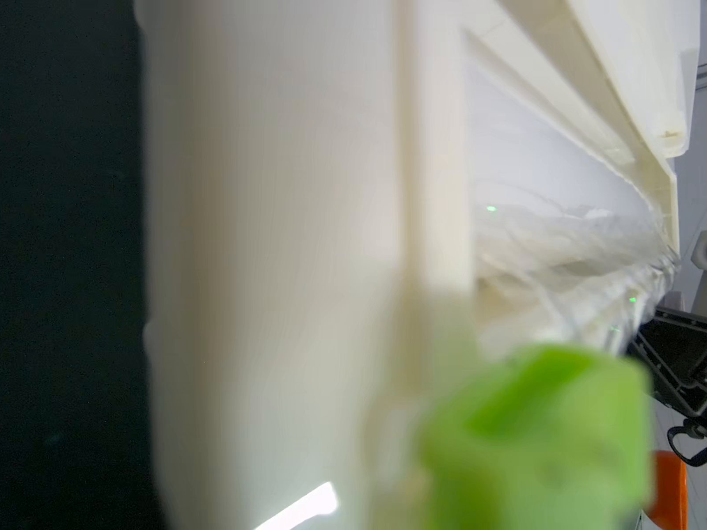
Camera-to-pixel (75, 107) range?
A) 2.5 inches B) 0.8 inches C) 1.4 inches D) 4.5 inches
A
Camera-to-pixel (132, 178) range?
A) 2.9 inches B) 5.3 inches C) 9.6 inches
A
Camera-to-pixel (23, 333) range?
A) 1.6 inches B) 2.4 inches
B
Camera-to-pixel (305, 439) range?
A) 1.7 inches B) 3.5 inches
B
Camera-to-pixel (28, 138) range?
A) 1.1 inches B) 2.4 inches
B
